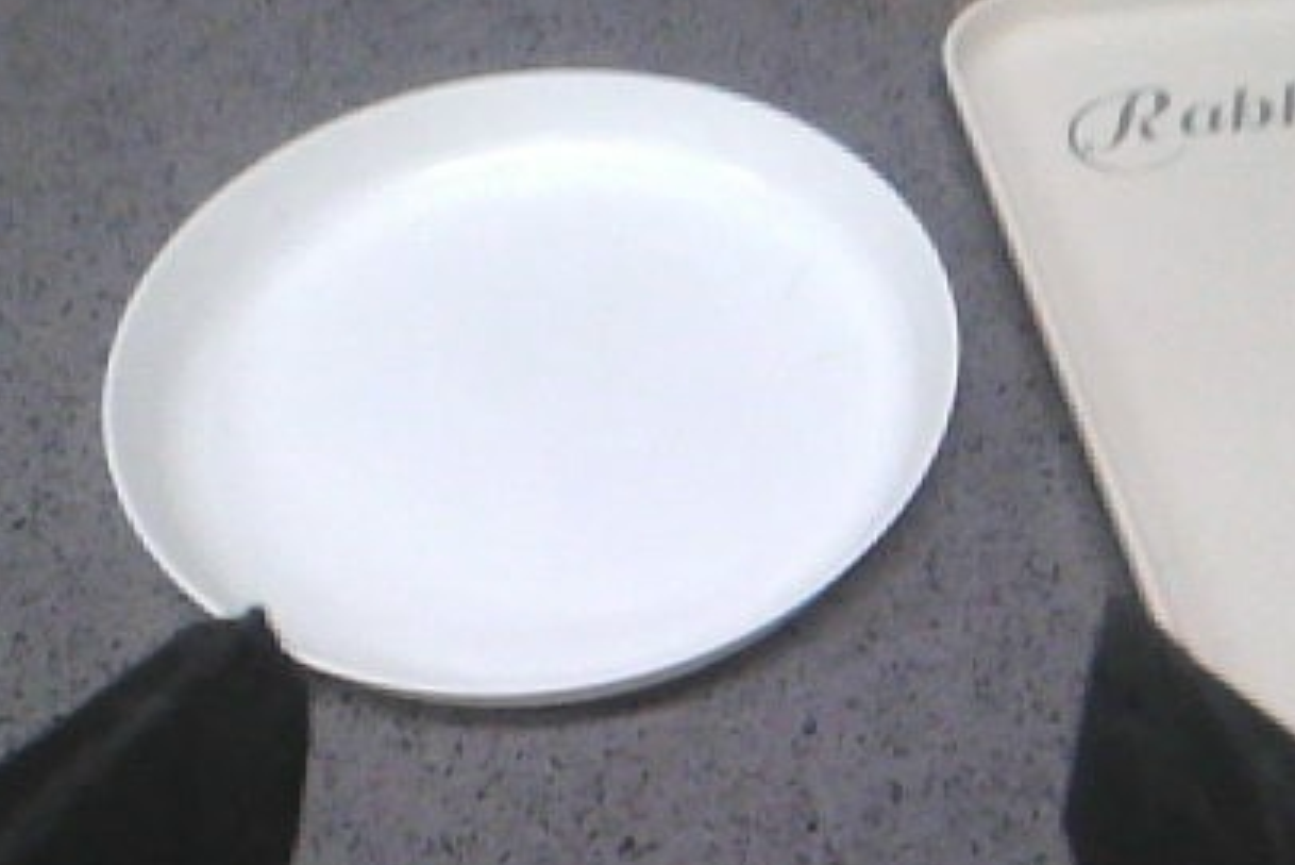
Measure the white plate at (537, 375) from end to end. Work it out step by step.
True span ≈ 18.1 cm
Opposite edges: (106, 386), (952, 386)
Span in pixels = 952 - 106 = 846 px
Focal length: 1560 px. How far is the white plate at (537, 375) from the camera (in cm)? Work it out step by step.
Depth = focal length × true span / span in pixels = 1560 × 18.1 / 846 = 33.4 cm
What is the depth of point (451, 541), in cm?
32.7
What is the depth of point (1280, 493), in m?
0.322
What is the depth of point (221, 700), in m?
0.101
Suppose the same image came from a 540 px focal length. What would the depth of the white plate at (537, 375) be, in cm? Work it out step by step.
Depth = focal length × true span / span in pixels = 540 × 18.1 / 846 = 11.6 cm
